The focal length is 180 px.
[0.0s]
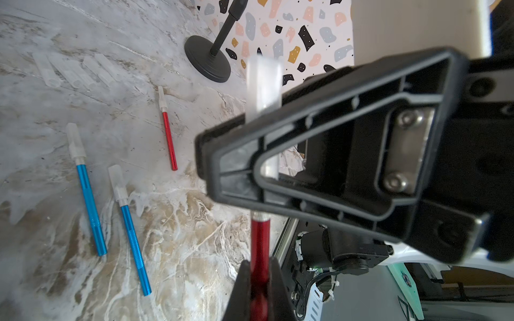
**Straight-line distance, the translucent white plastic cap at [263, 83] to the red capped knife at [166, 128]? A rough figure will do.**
10in.

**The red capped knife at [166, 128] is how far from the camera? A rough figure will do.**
11in.

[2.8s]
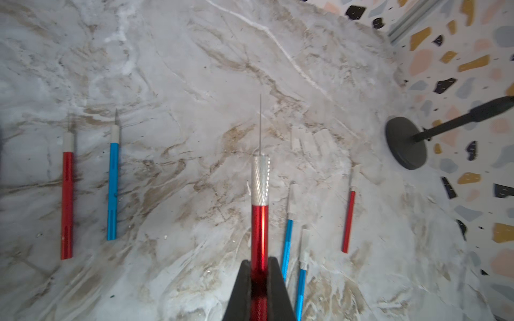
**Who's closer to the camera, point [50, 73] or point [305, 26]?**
Point [50, 73].

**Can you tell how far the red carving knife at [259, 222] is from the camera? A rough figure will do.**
4in.

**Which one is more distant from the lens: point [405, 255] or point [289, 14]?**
Point [289, 14].

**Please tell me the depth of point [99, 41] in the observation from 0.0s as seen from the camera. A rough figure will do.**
11in.

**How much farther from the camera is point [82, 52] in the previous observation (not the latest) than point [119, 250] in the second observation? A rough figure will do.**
3in.

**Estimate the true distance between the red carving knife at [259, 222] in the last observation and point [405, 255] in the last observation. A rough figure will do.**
14in.

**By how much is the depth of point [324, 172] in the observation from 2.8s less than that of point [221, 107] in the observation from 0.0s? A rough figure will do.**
4in.

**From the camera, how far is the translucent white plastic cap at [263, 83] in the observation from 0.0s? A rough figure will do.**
2in.

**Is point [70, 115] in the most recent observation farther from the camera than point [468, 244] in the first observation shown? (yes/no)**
Yes.

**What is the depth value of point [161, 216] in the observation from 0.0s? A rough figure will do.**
9in.

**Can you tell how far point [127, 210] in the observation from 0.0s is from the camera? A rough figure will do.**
8in.

